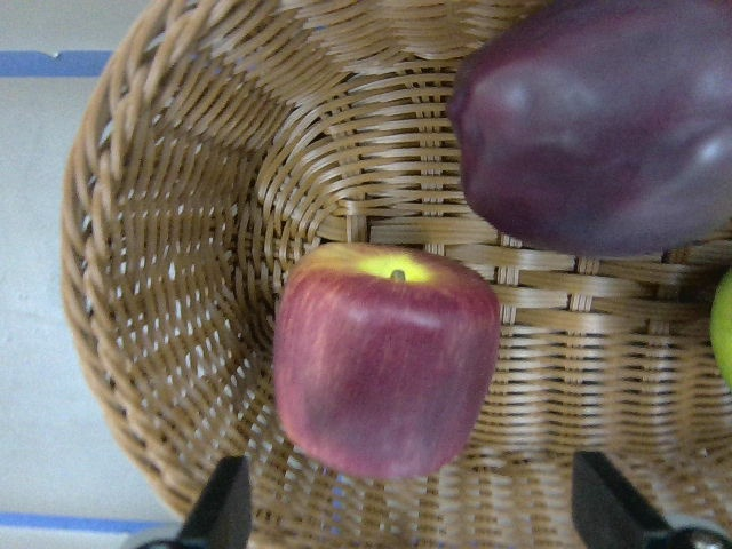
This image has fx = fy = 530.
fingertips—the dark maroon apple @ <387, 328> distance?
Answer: 4.4 cm.
